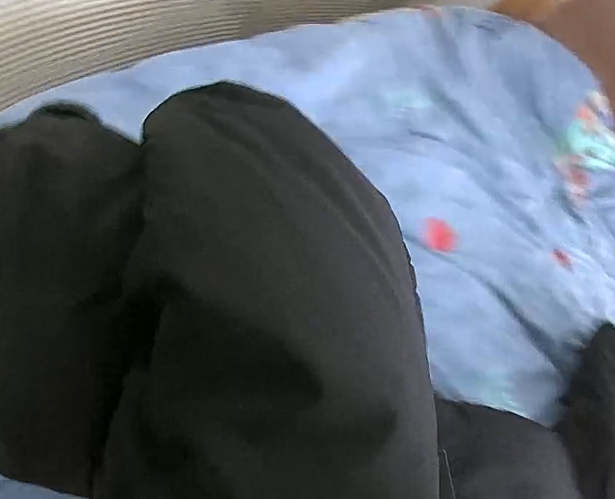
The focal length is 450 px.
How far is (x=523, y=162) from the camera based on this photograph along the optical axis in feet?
2.387

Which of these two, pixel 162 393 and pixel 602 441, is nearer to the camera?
pixel 162 393

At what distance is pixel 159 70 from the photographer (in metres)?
0.370

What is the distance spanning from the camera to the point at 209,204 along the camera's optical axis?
0.078 metres

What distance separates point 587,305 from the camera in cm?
61.3

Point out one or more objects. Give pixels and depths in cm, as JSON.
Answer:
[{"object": "jacket", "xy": [244, 325], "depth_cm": 6.6}]

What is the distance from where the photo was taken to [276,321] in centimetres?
6.6

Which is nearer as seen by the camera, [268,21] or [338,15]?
[268,21]

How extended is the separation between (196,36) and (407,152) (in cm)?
61.2

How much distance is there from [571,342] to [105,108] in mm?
610

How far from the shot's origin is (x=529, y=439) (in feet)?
1.047

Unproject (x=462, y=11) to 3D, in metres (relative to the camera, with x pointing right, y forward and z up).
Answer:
(0.331, 0.937, 0.598)

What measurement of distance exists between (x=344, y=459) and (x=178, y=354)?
0.104 ft

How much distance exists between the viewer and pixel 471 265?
0.476 metres

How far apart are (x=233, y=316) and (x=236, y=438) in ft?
0.061

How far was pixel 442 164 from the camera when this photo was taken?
0.549 metres

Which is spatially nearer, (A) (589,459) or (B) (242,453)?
(B) (242,453)

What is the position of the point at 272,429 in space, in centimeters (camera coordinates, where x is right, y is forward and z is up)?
(-0.6, 6.3, -2.6)
